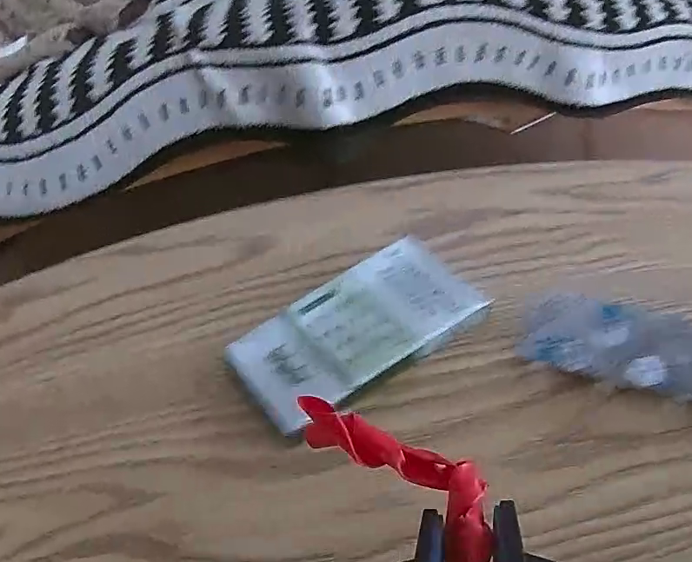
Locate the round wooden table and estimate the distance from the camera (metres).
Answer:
(112, 523), 0.176 metres

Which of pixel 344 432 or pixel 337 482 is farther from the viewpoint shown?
pixel 337 482

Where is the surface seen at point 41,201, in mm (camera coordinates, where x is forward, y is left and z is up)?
(738, 481, 145)

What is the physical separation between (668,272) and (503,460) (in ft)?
0.472

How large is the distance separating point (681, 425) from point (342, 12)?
2.329 feet

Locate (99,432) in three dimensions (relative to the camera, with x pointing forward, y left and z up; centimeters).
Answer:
(21.1, 11.1, -5.9)

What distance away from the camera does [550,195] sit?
0.297 m

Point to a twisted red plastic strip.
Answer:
(408,458)

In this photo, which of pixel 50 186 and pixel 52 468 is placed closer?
pixel 52 468

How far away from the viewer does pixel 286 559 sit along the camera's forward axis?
15.7cm

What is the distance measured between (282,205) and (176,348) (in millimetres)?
117

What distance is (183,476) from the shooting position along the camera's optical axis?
188mm

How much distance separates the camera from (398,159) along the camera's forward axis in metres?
1.159

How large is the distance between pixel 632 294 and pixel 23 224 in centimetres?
85.3

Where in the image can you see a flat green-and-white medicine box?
(360,332)

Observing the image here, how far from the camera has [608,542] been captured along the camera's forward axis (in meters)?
0.141

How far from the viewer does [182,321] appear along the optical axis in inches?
10.04

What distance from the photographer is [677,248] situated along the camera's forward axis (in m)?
0.250

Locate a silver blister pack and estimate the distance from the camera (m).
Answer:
(651, 358), 0.175 m

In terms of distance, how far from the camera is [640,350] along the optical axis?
17.7cm

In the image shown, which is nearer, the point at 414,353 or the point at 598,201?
the point at 414,353
